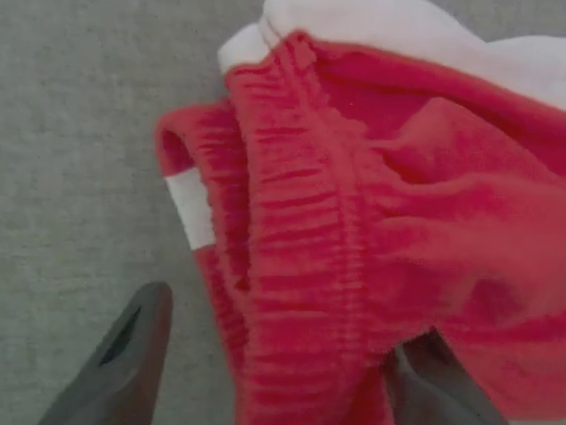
The point at 69,224 — depth? Answer: 13.0 centimeters.
The point at 10,4 — depth? Answer: 13.4 centimeters.
The point at 117,78 — depth? Answer: 14.0 centimeters.
